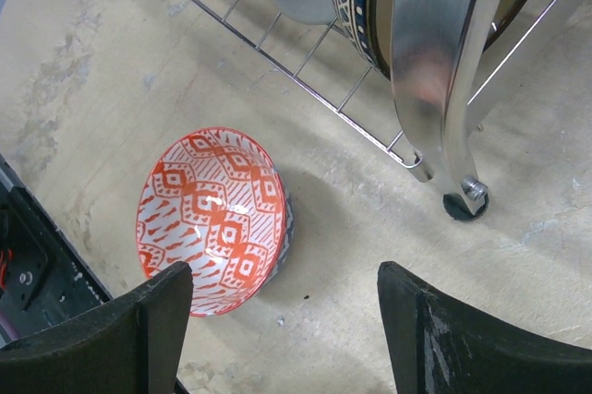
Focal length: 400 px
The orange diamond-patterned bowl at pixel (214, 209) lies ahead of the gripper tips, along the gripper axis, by 11 cm.
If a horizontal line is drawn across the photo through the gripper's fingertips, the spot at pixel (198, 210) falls above it.
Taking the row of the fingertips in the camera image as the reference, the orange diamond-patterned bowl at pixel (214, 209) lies above it.
